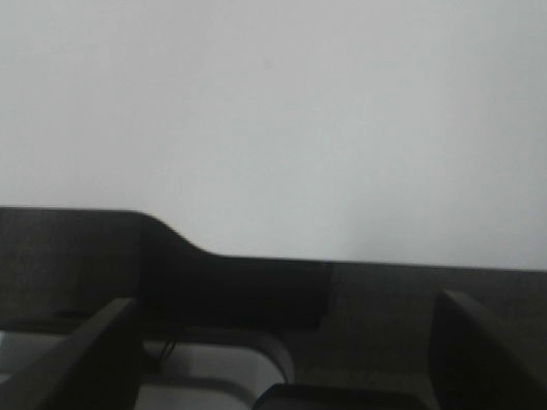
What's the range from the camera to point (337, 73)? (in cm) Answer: Point (337, 73) has a depth from the camera of 30.4 centimetres.
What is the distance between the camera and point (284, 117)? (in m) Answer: From the viewpoint of this photo, point (284, 117) is 0.307 metres away.
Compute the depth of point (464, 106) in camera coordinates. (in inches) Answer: The camera is separated from point (464, 106) by 11.6 inches.
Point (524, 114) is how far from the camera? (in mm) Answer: From where the picture was taken, point (524, 114) is about 290 millimetres away.
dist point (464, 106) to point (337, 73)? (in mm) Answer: From point (464, 106) to point (337, 73) it is 75 millimetres.
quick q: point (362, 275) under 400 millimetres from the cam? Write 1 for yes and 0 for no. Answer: 0
